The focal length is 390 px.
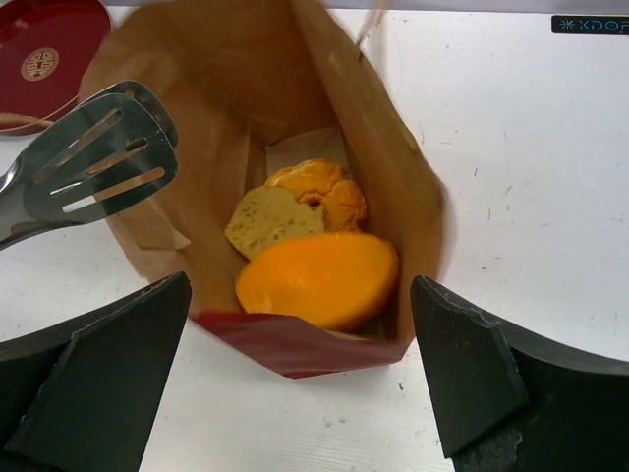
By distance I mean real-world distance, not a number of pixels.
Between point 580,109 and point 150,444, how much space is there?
67.3 cm

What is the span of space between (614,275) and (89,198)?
0.51 m

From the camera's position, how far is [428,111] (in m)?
0.53

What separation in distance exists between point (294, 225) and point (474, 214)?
223mm

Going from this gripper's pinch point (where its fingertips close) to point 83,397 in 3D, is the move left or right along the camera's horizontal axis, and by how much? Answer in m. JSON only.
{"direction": "left", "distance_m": 0.044}

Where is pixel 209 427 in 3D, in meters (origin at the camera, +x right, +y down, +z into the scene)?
(-0.120, 0.211, 0.436)

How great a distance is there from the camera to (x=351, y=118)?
33.9 cm

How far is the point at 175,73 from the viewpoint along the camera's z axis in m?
0.35

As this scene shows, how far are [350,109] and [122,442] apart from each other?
0.29 metres

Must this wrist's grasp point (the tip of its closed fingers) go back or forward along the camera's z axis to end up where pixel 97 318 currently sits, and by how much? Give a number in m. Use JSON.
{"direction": "back", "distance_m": 0.051}

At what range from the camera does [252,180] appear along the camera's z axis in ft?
1.60

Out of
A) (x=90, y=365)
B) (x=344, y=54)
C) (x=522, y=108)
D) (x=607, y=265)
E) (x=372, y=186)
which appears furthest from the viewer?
(x=522, y=108)

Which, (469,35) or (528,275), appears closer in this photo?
(528,275)

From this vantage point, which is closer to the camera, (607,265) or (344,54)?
(344,54)

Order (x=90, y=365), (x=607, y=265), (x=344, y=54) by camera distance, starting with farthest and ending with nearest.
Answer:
(x=607, y=265) → (x=344, y=54) → (x=90, y=365)

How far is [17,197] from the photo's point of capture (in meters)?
0.16

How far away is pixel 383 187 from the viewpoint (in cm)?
33.8

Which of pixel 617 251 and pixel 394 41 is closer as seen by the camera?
pixel 617 251

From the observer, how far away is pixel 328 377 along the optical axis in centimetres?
43.5

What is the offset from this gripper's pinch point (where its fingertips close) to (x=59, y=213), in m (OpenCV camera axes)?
(-0.105, -0.029, 0.016)

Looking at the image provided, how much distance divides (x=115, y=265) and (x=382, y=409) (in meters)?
0.39

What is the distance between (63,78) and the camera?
0.64 m

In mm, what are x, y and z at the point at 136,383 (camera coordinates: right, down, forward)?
(-50, 40, 108)

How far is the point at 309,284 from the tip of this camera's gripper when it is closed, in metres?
0.18

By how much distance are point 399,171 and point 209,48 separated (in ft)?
0.73

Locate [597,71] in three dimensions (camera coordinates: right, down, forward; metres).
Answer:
(0.378, -0.228, 0.509)

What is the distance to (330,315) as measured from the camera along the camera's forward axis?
0.32 meters
